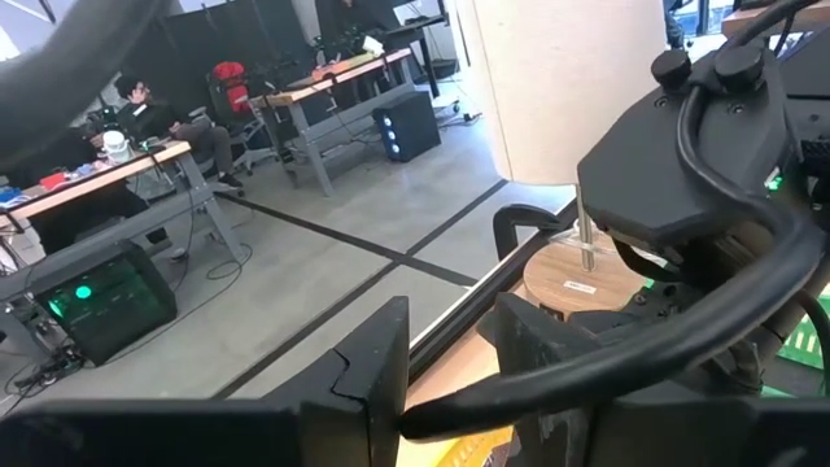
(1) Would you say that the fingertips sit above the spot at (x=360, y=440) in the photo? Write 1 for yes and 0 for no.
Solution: 1
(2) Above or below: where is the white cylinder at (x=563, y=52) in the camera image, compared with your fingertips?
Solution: above
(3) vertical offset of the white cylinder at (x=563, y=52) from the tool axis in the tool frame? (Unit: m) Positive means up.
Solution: 0.078
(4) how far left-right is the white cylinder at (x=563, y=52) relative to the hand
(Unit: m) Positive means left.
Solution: -0.092
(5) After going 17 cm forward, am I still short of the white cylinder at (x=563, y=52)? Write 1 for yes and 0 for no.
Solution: 1
